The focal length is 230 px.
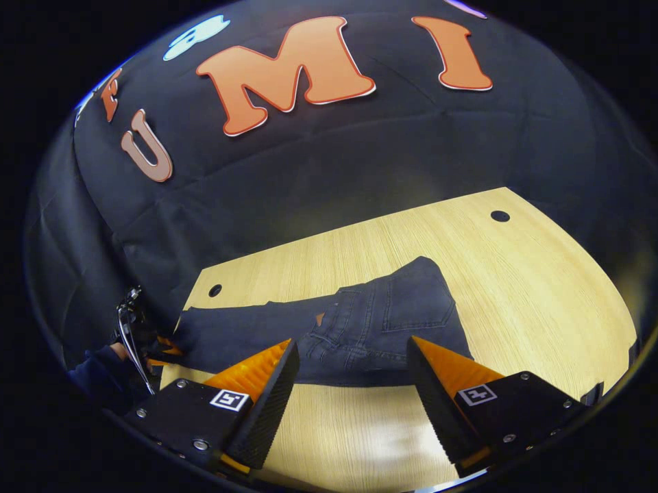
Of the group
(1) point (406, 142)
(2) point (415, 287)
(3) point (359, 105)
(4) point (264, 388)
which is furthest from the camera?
(1) point (406, 142)

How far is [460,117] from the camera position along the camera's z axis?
14.84 inches

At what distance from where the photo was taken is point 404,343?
0.272m

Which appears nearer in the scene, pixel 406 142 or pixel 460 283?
pixel 460 283

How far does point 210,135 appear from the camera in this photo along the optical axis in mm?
434

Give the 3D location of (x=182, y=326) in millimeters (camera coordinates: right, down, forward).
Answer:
(-436, 259, 506)

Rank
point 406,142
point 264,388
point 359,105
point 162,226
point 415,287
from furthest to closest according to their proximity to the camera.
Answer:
point 162,226
point 406,142
point 359,105
point 415,287
point 264,388

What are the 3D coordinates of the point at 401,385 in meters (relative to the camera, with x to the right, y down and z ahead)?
(0.104, 0.235, 0.254)

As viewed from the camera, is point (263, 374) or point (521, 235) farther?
point (521, 235)

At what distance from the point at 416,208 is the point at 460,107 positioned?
14.04 inches

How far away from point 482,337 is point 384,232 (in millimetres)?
381

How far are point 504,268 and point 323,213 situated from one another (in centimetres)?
48.6

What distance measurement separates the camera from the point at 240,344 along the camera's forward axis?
1.310ft

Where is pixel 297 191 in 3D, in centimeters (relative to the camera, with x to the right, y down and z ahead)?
(-8.4, -16.5, 56.6)

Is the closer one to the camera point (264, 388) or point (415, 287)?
point (264, 388)

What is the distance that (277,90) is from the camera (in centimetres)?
35.5

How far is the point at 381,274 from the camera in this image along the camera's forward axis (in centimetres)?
45.4

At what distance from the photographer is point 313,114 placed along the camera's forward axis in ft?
1.330

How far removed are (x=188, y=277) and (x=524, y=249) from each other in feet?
3.572

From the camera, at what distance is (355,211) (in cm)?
61.2

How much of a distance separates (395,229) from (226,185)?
0.481m

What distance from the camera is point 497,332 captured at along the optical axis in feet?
0.823

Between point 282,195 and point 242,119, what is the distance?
25.7 cm
